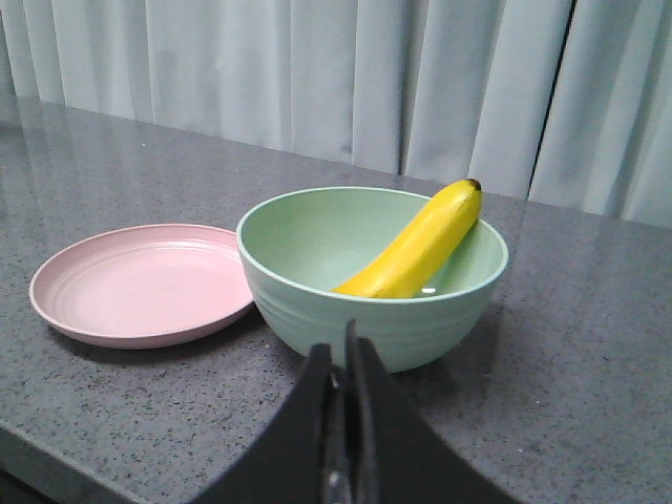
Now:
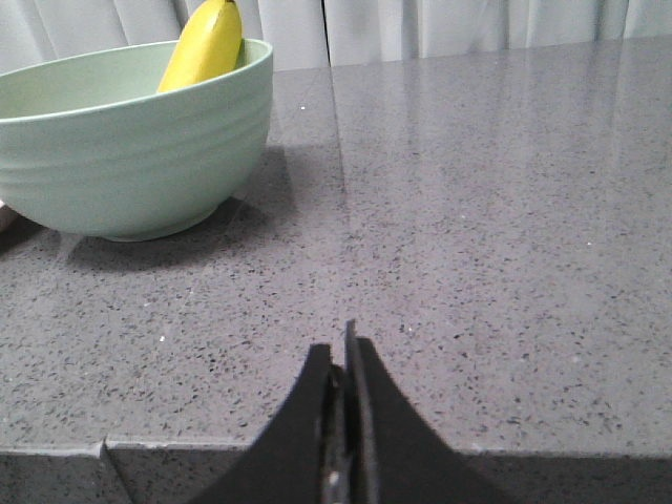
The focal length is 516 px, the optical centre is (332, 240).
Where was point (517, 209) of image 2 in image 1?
out of view
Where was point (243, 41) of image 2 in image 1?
[476, 221]
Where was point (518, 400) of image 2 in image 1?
out of view
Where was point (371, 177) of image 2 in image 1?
[555, 374]
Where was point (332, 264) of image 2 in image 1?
[511, 474]
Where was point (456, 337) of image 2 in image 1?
out of view
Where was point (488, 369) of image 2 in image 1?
out of view
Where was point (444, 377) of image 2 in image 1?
out of view
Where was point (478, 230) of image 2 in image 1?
[659, 492]
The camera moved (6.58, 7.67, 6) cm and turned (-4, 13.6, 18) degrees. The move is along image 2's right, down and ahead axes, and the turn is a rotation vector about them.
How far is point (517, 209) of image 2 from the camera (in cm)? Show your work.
Same point in image 1: out of view, so can't triangulate
Depth ≈ 31.3 cm
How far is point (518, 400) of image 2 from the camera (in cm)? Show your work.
Same point in image 1: out of view, so can't triangulate
Depth ≈ 18.9 cm
